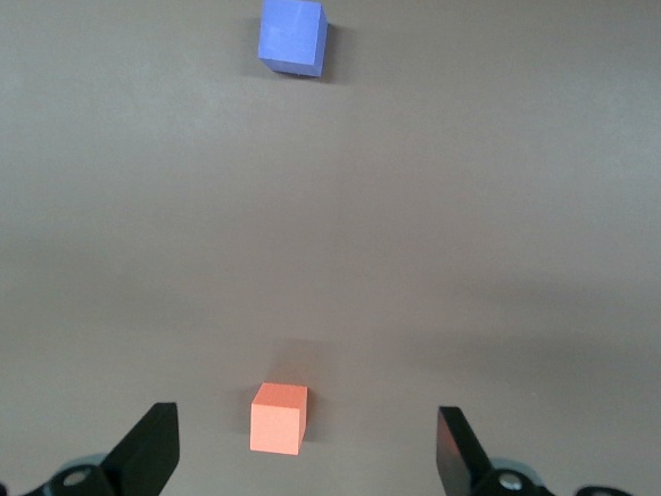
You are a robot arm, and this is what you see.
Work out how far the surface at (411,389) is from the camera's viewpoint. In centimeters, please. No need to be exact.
57 cm.
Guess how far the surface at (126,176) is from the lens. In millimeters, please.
556 mm.
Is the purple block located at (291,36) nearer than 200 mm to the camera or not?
No.
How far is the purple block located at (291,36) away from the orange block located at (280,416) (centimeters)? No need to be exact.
43 cm.
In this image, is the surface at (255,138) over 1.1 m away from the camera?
No.
